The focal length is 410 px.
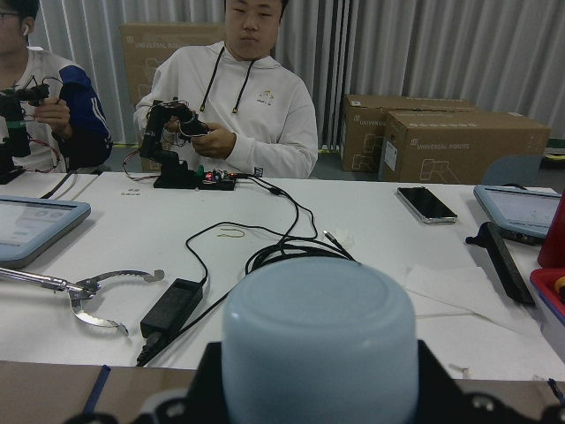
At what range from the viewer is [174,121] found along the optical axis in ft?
3.608

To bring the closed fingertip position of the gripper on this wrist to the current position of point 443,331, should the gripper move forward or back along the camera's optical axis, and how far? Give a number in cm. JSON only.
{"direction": "forward", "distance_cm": 45.1}

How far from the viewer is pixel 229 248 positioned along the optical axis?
78.8 centimetres

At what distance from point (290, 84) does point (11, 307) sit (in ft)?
3.324

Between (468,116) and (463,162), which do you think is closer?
(463,162)

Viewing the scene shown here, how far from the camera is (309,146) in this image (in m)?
1.354

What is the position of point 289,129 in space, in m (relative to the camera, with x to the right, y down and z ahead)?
(0.015, -0.268, 1.333)

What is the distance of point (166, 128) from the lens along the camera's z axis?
110.7 cm

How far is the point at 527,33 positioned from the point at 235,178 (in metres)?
2.915

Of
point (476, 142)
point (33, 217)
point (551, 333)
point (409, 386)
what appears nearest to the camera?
point (409, 386)

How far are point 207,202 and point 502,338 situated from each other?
2.113 ft

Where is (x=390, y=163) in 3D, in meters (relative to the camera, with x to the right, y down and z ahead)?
(0.689, -0.312, 2.662)

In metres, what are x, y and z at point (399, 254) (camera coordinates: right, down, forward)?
(0.220, 0.082, 0.784)

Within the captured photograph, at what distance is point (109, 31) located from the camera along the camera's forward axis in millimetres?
2933

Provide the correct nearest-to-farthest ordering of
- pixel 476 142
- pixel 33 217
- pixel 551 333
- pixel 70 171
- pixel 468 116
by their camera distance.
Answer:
1. pixel 551 333
2. pixel 33 217
3. pixel 70 171
4. pixel 476 142
5. pixel 468 116

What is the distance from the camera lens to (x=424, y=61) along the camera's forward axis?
118.85 inches

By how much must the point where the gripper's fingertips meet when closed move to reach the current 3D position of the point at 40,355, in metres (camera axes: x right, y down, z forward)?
(-0.340, 0.135, 0.389)

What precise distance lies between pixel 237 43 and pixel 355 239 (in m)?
0.766

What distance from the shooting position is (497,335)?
0.607 metres

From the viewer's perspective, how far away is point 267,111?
51.05 inches

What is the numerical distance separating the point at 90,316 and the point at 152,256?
0.175 m

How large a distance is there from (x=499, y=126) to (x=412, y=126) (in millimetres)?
541

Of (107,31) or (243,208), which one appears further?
(107,31)

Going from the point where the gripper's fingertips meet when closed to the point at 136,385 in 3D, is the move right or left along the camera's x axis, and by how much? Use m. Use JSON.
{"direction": "left", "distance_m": 0.165}

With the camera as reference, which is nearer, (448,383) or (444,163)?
(448,383)

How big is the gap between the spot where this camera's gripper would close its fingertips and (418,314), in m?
0.531

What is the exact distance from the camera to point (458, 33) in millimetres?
2927
